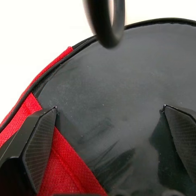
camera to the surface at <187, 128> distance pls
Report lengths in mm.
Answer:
78
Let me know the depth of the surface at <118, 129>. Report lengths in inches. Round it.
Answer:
4
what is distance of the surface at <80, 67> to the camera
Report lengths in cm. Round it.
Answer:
12
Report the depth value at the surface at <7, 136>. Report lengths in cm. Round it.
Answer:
9
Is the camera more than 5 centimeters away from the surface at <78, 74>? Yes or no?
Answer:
yes
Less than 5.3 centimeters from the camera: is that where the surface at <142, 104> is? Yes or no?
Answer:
no
